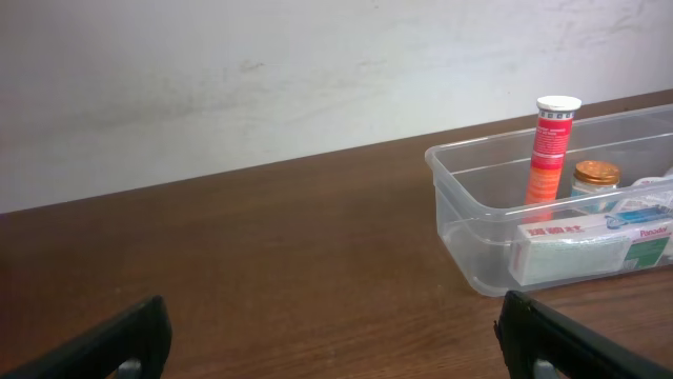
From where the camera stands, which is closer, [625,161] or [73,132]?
[625,161]

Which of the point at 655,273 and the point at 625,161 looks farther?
the point at 625,161

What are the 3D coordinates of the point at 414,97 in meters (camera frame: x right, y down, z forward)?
(0.140, -0.167, 0.615)

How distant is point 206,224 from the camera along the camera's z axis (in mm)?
480

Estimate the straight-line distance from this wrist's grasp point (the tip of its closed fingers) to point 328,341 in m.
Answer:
0.216

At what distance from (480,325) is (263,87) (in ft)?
1.541

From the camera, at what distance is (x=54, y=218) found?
56.5 centimetres

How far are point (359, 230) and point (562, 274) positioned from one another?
21.2 centimetres

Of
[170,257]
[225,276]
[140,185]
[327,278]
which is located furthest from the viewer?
[140,185]

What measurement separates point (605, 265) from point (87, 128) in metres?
0.717

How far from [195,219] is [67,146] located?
0.912 feet

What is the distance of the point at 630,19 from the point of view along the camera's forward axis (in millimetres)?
606

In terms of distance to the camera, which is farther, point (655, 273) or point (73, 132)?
point (73, 132)

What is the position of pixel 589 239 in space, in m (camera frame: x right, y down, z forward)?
(0.206, 0.040, 0.275)

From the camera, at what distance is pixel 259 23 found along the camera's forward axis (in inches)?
20.58

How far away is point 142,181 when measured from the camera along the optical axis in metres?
0.615

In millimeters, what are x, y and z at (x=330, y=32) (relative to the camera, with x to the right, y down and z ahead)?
(-10, -252, 543)

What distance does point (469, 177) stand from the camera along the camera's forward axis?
1.213ft

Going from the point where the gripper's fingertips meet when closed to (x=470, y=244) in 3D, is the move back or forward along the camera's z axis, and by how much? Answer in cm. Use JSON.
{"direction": "forward", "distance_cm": 19.5}

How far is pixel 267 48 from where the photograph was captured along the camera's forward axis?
1.776 feet

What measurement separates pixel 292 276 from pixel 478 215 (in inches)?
8.00

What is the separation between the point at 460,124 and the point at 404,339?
0.484 meters

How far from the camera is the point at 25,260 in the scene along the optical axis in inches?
18.32

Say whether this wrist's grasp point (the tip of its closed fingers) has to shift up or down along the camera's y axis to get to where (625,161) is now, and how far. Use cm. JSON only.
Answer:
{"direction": "up", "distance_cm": 6.6}

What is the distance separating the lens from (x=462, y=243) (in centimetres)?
31.3

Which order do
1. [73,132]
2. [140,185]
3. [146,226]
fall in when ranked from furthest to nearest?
[140,185]
[73,132]
[146,226]

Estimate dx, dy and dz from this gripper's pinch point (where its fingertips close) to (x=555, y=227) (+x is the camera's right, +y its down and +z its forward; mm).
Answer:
(169, -5, 166)
